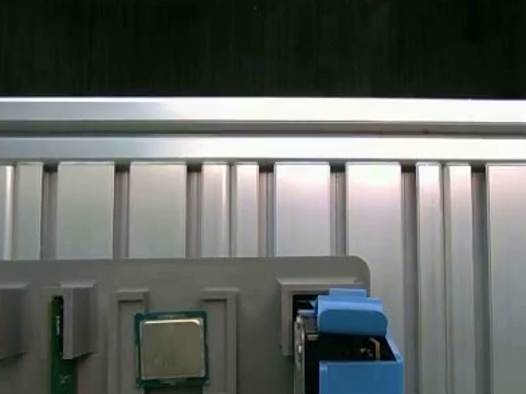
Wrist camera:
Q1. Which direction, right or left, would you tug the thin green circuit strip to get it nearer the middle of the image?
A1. right

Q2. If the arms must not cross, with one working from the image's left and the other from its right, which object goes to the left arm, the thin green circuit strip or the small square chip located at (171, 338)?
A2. the thin green circuit strip

